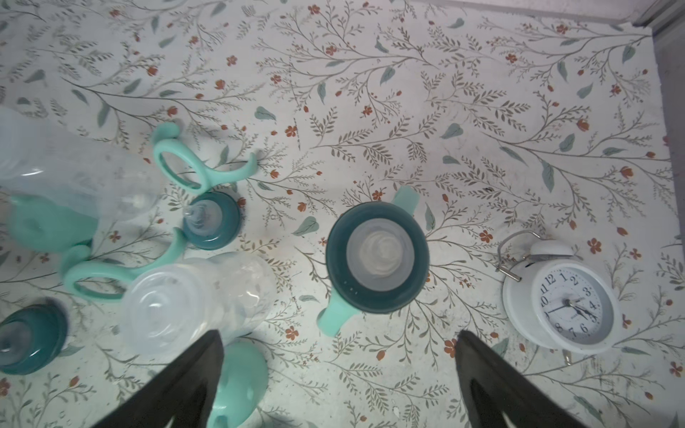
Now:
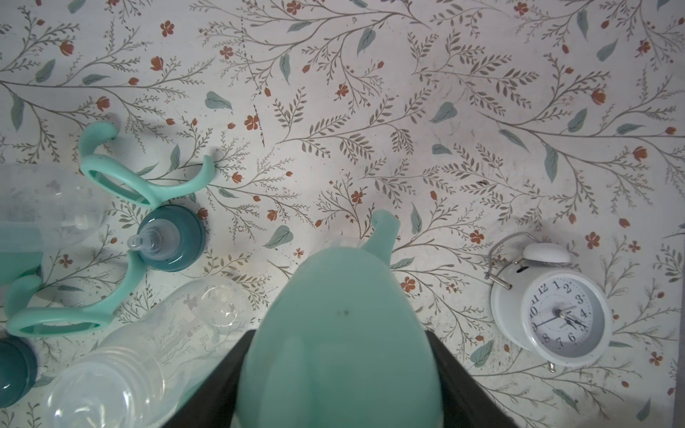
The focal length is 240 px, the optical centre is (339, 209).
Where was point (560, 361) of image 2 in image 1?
[575, 348]
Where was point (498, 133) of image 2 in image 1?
[499, 150]
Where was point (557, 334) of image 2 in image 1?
[569, 324]
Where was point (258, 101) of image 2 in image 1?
[298, 115]
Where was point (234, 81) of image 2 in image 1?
[280, 99]
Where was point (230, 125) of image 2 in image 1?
[273, 132]
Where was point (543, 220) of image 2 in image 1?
[546, 225]
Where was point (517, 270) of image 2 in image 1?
[525, 265]
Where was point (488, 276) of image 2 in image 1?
[499, 270]
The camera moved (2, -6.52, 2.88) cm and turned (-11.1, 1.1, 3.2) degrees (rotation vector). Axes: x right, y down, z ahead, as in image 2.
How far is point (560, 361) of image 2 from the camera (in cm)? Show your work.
Match in image 1: (575, 348)
Lens distortion: small, but non-square pixels can throw off triangulation
Depth by eye ≈ 21.4 cm
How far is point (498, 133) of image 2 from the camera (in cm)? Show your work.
Match in image 1: (499, 150)
Lens distortion: small
With the camera's turn undone = (499, 150) rotated by (11.1, -1.1, -3.2) degrees = (499, 89)
Parallax in y = 89 - 133 = -44 px
Pixels from centre = 89 - 209 = -120 px
Depth = (focal length * move down - pixels from centre * move ahead) / parallax = (240 * (-6.52) - (-120) * 2.88) / (-44) = (-1564.8 - (-345.6)) / (-44) = -1219.2 / (-44) = 27.7 cm
